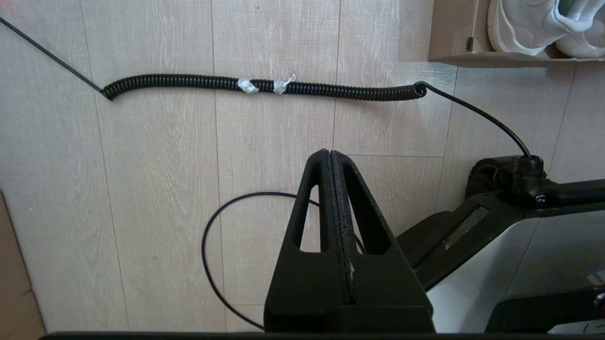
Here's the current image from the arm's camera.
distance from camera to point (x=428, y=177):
57 centimetres
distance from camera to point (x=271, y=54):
51 centimetres
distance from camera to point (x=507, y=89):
53 centimetres
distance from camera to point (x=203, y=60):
51 centimetres
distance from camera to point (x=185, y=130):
55 centimetres
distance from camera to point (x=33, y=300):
64 centimetres
